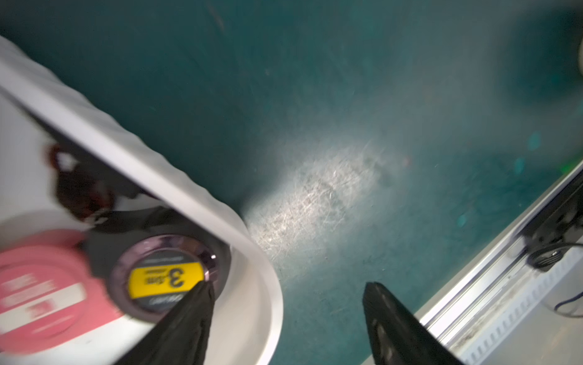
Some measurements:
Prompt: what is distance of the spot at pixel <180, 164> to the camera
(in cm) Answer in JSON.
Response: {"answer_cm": 13.2}

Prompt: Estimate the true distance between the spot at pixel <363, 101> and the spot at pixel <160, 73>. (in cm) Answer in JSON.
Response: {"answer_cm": 13.7}

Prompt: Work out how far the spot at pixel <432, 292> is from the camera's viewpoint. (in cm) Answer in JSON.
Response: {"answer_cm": 23.0}

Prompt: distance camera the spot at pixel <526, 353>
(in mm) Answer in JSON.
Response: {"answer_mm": 286}

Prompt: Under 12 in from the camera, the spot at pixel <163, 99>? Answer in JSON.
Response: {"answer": true}

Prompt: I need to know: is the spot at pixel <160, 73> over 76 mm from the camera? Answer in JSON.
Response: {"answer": true}

